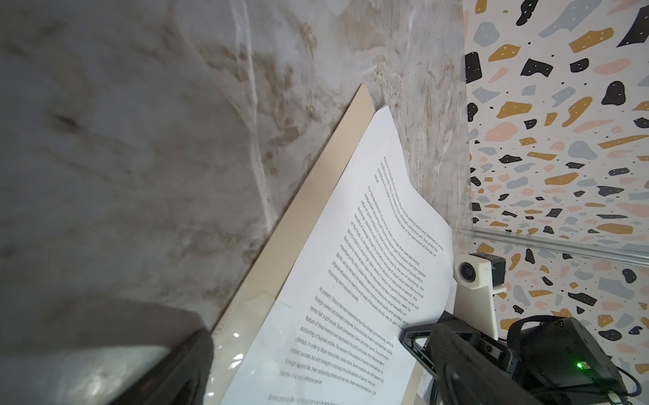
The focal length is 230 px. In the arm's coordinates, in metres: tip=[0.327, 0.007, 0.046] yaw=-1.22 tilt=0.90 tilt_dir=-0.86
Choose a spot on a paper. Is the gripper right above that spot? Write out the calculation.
Paper: pixel (368, 281)
Where the gripper would land: (262, 309)
Offset right in the image ≈ 0.108 m
Offset up in the image ≈ -0.026 m (as if seen from straight overhead; perspective puts the point's pixel above the landing spot)
Image right, in the arm's axes = (cos(yaw), sin(yaw)) = (cos(-1.22), sin(-1.22)) = (0.344, -0.939)
Image up, in the arm's axes = (-sin(yaw), cos(yaw)) = (0.939, 0.344)
Move = offset right × image right + offset up × image up = 0.108 × (0.344, -0.939) + (-0.026) × (0.939, 0.344) = (0.013, -0.110) m
Target = tip + move = (0.327, 0.007) + (0.013, -0.110) = (0.340, -0.103) m
Length of the move = √(0.013² + (-0.110)²) = 0.111 m
Lined up (within 0.02 m)? 0.111 ≥ 0.02, so no
